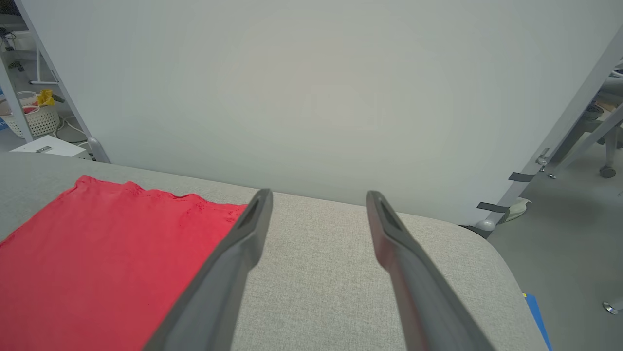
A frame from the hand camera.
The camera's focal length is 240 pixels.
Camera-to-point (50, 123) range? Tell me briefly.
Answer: I'd say 124.5 centimetres.
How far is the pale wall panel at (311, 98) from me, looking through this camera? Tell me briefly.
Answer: Estimated at 49.4 centimetres.
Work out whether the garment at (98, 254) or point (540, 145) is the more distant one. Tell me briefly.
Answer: point (540, 145)
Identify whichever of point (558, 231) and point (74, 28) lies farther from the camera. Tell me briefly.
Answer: Point (558, 231) is farther.
